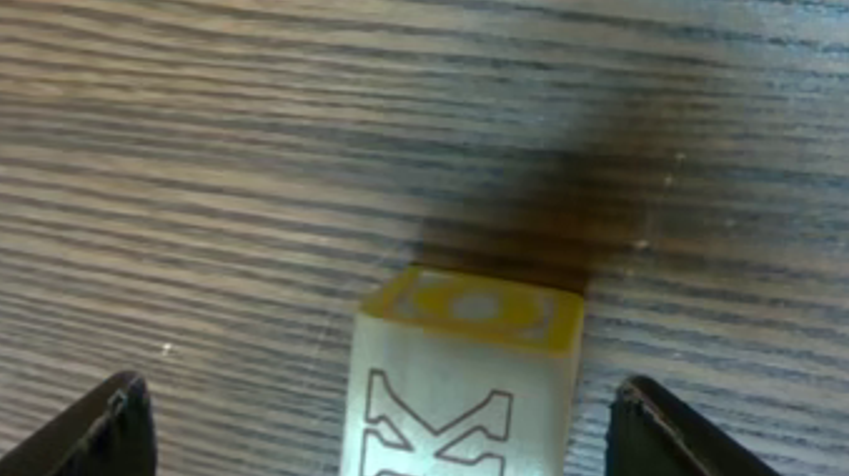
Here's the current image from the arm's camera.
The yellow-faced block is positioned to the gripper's right.
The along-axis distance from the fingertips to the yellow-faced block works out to 0.014 metres.
